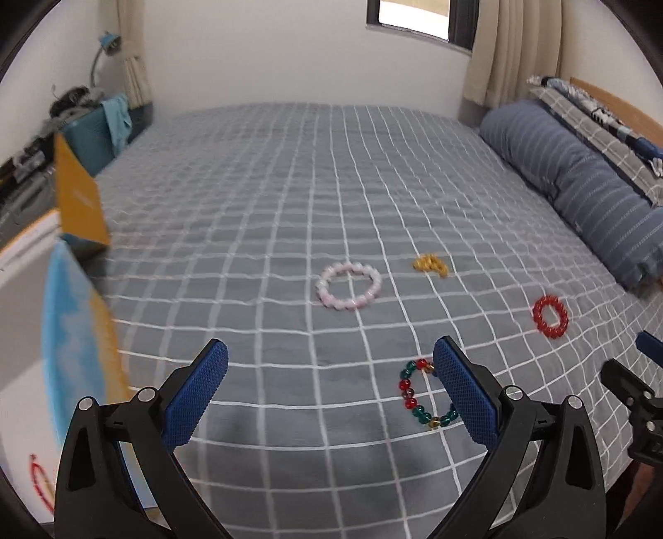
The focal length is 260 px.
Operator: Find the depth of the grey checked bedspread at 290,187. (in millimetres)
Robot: 470 millimetres
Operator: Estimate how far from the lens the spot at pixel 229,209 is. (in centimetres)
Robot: 40.0 centimetres
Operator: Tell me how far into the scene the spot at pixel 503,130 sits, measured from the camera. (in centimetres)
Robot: 68.7 centimetres
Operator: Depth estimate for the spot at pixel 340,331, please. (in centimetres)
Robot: 24.0 centimetres
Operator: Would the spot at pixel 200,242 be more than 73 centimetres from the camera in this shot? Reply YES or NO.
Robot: NO
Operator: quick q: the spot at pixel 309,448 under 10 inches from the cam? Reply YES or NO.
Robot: YES
